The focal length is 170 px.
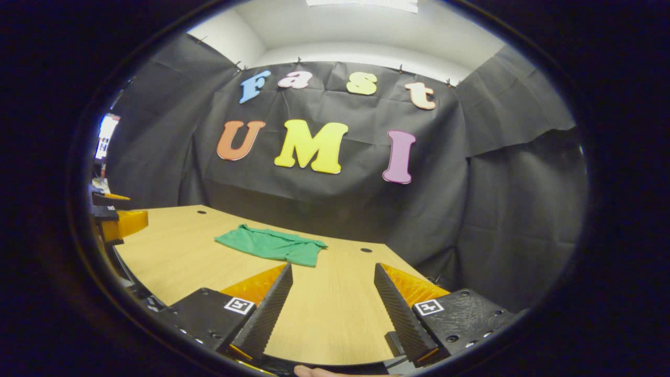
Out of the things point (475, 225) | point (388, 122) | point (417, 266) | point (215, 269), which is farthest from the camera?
point (388, 122)

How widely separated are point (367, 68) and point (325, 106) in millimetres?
565

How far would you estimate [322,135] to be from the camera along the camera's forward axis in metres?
0.85

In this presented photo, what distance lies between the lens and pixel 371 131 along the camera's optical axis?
849 millimetres

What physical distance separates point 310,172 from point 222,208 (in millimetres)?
595

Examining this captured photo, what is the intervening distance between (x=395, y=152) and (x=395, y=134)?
11.8 centimetres

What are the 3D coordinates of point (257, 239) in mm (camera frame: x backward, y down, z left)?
(-578, 203, 305)

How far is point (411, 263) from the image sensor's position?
763 mm

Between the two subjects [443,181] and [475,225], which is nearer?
[475,225]

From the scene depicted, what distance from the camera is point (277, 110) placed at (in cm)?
89.3

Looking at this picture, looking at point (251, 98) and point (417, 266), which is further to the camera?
point (251, 98)

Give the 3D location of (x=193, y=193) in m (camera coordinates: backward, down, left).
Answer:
(-0.797, 0.008, 0.934)

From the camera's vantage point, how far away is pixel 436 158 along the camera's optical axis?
0.79 metres

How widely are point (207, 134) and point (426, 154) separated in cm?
140.0

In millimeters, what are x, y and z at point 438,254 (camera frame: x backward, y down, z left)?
(-728, 380, -552)

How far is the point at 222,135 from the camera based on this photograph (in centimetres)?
86.5

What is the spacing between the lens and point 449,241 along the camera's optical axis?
0.72m

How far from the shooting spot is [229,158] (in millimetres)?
839

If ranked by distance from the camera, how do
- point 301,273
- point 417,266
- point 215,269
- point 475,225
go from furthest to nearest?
1. point 417,266
2. point 475,225
3. point 301,273
4. point 215,269

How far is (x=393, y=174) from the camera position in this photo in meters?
0.79

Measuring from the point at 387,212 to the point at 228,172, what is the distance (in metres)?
0.92

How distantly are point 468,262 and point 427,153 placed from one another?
697 millimetres

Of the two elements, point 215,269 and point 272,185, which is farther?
point 272,185
